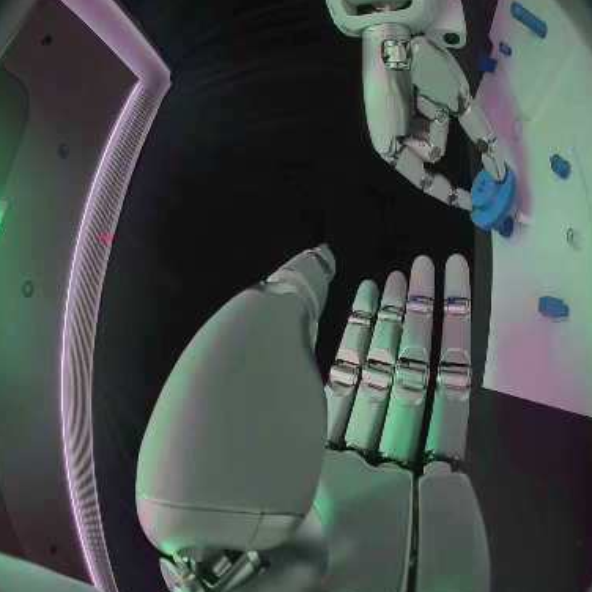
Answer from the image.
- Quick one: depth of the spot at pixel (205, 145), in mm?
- The camera is 954 mm from the spot at pixel (205, 145).
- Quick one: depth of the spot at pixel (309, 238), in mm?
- The camera is 697 mm from the spot at pixel (309, 238).
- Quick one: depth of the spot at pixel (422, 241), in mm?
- The camera is 569 mm from the spot at pixel (422, 241).
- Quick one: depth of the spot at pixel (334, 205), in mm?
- The camera is 694 mm from the spot at pixel (334, 205).
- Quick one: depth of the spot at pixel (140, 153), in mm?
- The camera is 1185 mm from the spot at pixel (140, 153).
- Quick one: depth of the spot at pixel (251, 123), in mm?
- The camera is 889 mm from the spot at pixel (251, 123).
